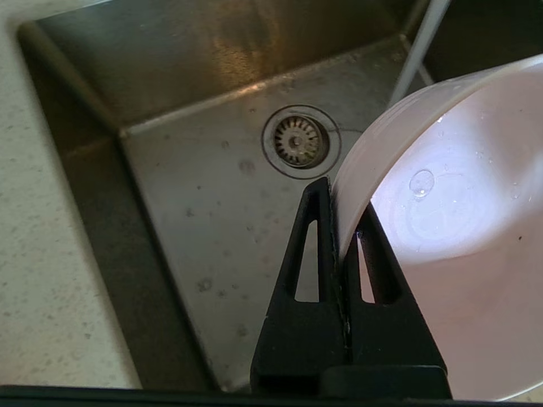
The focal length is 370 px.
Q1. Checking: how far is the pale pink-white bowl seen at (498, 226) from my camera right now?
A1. 16.1 cm

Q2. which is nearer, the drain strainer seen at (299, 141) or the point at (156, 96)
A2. The point at (156, 96)

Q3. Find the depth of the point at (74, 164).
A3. 32.2 cm

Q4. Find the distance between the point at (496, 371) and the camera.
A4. 13.7 cm

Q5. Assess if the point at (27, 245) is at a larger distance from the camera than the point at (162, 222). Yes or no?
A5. No

